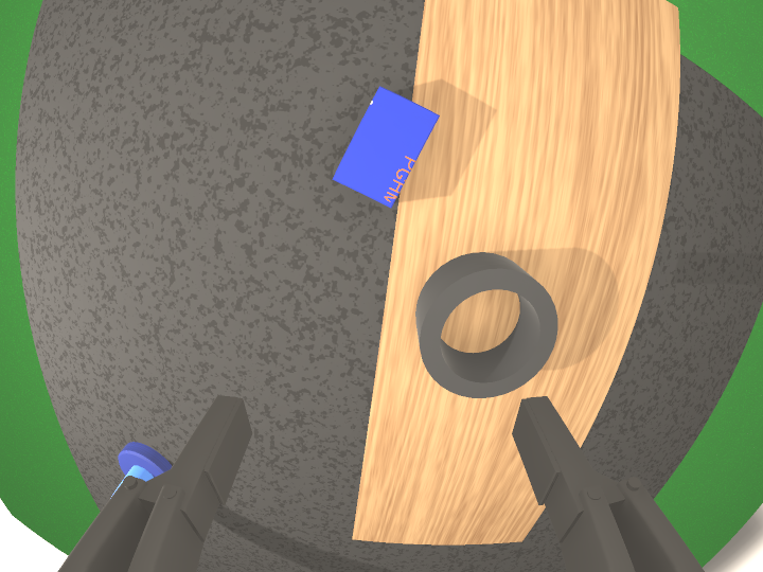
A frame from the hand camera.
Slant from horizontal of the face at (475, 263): 90 degrees
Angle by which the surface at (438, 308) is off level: 1 degree
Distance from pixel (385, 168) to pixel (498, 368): 17.7 cm
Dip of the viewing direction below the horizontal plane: 71 degrees
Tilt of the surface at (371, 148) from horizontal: 0 degrees
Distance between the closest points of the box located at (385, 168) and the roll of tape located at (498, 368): 6.3 cm
